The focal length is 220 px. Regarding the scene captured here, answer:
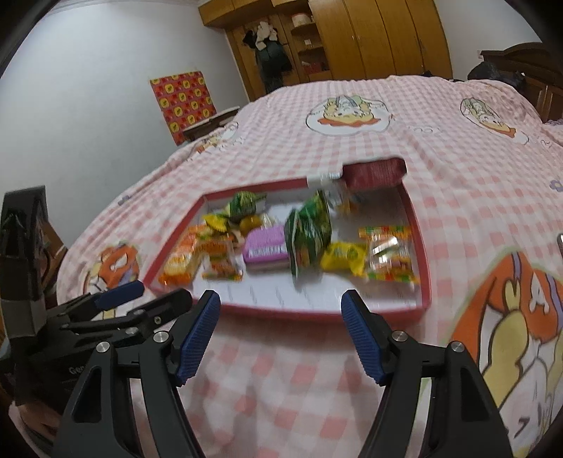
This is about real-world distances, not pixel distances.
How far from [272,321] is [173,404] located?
136 mm

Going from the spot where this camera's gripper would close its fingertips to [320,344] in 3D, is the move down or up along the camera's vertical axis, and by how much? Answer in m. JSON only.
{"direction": "down", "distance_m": 0.045}

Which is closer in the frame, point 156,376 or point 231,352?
point 156,376

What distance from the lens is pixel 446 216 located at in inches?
7.06

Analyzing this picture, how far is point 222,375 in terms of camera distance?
5.85 inches

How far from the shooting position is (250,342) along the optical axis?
165 mm

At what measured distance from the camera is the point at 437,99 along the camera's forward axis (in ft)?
1.62

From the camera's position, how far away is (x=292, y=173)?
14.14 inches

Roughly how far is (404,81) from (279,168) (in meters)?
0.72

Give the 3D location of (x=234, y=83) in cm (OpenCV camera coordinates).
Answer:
(-73.2, -234.2, 264.4)

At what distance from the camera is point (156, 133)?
1583mm

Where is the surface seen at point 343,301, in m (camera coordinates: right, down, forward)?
(0.032, 0.034, 0.107)

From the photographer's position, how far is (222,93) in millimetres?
2444

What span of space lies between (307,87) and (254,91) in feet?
9.31

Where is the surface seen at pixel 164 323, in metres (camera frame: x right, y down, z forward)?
(-0.077, 0.057, 0.119)

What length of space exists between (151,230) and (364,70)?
2814mm

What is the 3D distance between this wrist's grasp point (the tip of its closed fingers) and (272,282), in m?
0.07

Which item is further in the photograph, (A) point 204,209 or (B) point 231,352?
(A) point 204,209

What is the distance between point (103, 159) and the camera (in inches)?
45.27

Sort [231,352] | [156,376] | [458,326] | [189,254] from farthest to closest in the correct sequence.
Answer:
[189,254] → [231,352] → [458,326] → [156,376]

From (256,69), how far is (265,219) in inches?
140.55

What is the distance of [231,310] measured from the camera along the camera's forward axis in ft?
0.55

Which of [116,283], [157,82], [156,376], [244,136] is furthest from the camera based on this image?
[157,82]

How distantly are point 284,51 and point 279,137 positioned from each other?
3.02m

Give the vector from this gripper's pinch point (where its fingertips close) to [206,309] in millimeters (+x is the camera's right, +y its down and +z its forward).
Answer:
(-37, -2, -35)

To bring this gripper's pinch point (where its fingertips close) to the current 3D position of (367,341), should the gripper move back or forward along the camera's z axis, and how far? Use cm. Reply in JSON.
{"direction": "back", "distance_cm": 5.4}

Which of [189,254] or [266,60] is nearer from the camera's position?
[189,254]
